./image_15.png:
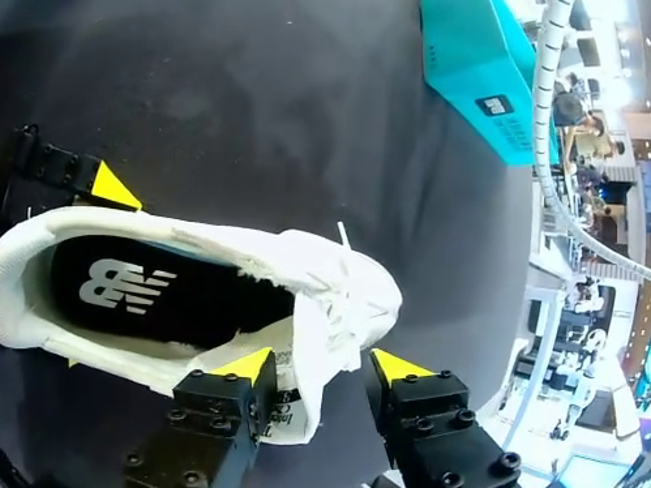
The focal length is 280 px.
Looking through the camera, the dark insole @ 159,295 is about 14.2 cm away.
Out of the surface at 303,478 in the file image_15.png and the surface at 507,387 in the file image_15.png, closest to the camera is the surface at 303,478 in the file image_15.png.
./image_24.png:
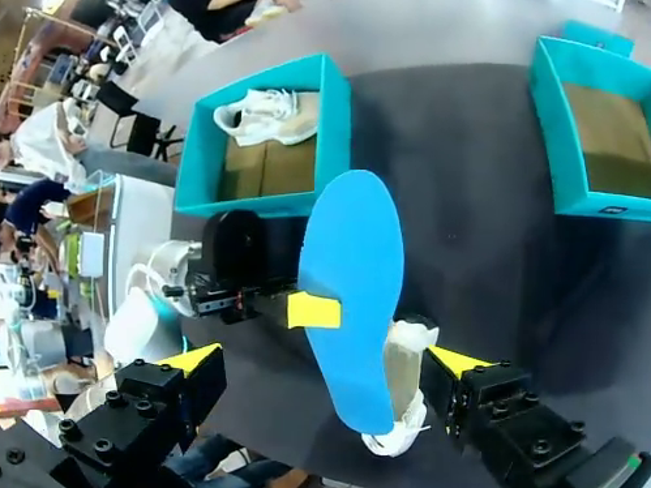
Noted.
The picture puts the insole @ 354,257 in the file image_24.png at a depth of 20.4 cm.
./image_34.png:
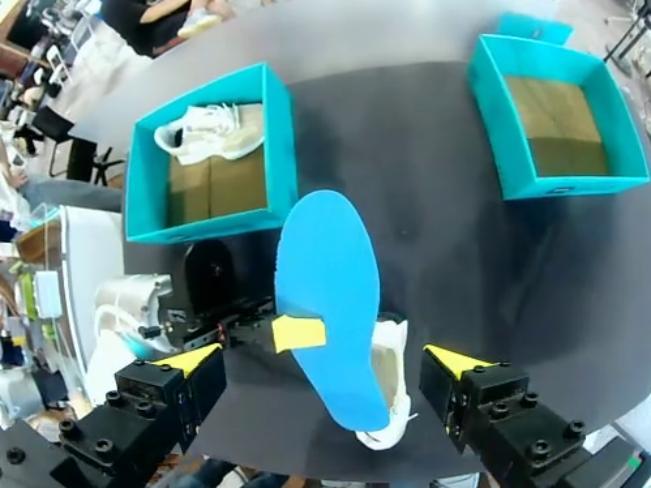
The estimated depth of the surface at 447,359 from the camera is 8.8 cm.
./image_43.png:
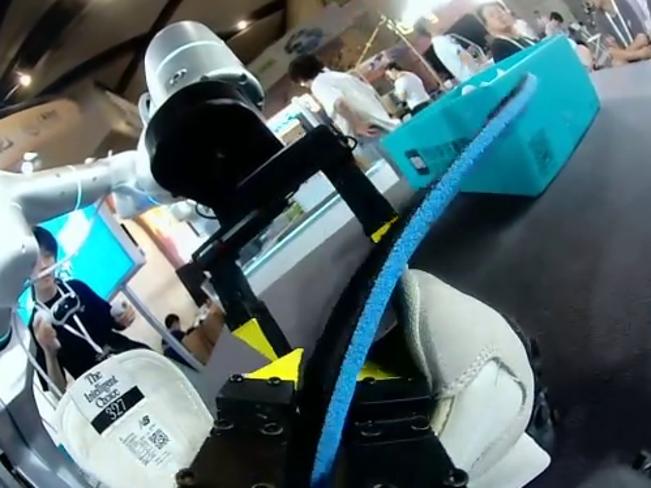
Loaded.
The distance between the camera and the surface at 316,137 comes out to 16.3 cm.
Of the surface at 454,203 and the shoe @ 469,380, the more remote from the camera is the surface at 454,203.
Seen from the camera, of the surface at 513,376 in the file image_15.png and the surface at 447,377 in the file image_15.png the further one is the surface at 513,376 in the file image_15.png.
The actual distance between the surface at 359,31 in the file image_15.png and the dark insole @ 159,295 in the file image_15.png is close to 34.4 cm.
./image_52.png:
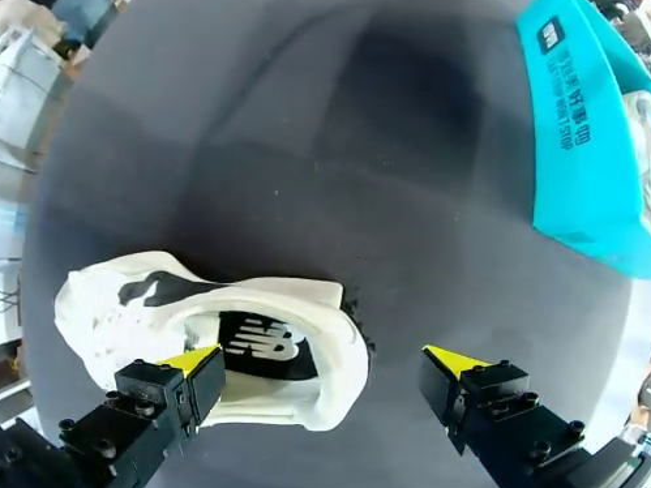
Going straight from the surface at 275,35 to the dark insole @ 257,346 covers 30.6 cm.
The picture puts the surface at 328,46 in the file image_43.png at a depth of 524.4 cm.
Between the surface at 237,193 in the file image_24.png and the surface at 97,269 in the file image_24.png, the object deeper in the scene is the surface at 97,269 in the file image_24.png.
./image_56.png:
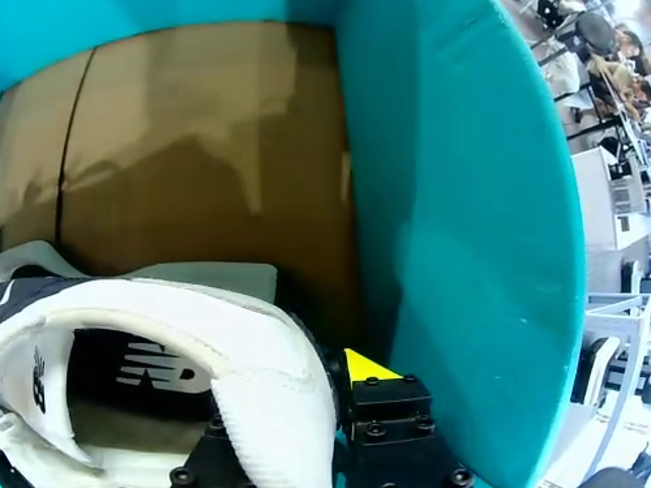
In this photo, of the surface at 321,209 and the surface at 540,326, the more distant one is the surface at 321,209.
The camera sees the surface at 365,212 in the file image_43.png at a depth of 16.7 cm.
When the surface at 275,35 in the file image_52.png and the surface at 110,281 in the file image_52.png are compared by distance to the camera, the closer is the surface at 110,281 in the file image_52.png.
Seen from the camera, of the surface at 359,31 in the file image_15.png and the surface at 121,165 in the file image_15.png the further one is the surface at 359,31 in the file image_15.png.
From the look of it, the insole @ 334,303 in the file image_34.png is 21.0 cm from the camera.
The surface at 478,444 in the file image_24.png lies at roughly 5.5 cm from the camera.
